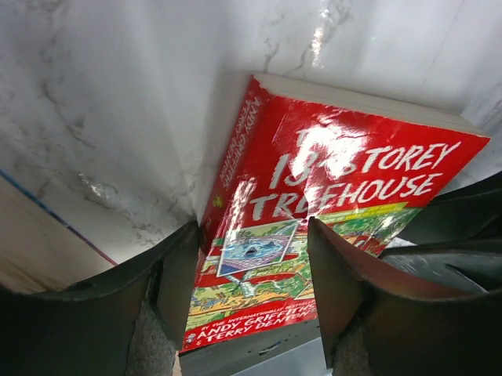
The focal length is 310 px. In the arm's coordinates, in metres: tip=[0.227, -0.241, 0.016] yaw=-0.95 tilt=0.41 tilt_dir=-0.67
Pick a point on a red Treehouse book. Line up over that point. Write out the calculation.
Red Treehouse book: at (356, 160)
Going straight down, the gripper lands at: (252, 227)
Gap right in the picture ~ 0.044 m
Gap up in the picture ~ 0.035 m
Picture right, in the arm's axes = (cos(yaw), sin(yaw)) = (cos(-0.95), sin(-0.95)) = (0.582, -0.813)
Picture up, in the arm's axes = (-sin(yaw), cos(yaw)) = (0.813, 0.582)
Move = gap right * picture right + gap up * picture up = 0.044 * (0.582, -0.813) + 0.035 * (0.813, 0.582) = (0.054, -0.015) m
Target = tip + move = (0.227, -0.241) + (0.054, -0.015) = (0.281, -0.256) m
Distance to move = sqrt(0.054**2 + (-0.015)**2) = 0.056 m
Lined up already (within 0.02 m)? 0.056 >= 0.02, so no
